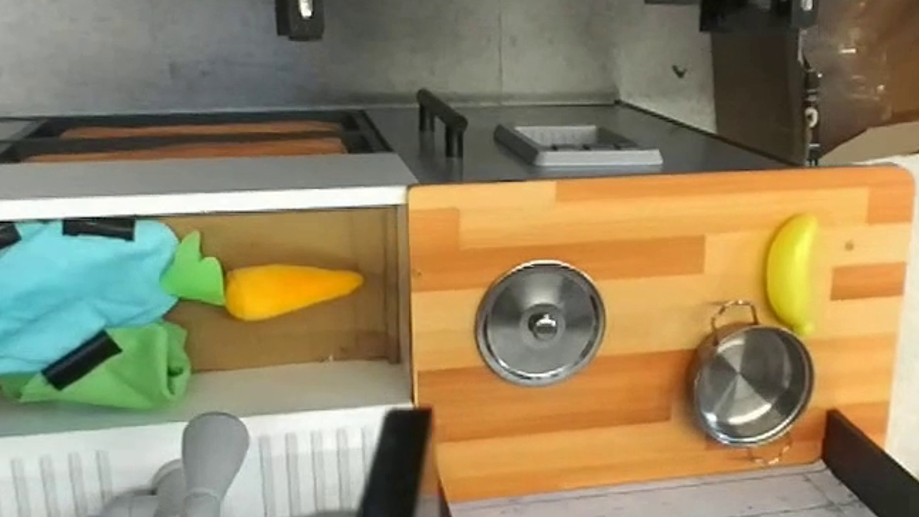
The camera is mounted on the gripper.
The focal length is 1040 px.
Operator: To crop this photo so the lid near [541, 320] stays in but the banana is cut off, which side should I trim from, right or left?
Robot: Right
Operator: If the arm is centered on the banana and needs to be centered on the lid, does it move right or left in the camera view?
Robot: Left
Operator: With y measured upward from the image's bottom edge, which of the lid or the banana comes first when sorting by y descending?
Robot: The banana
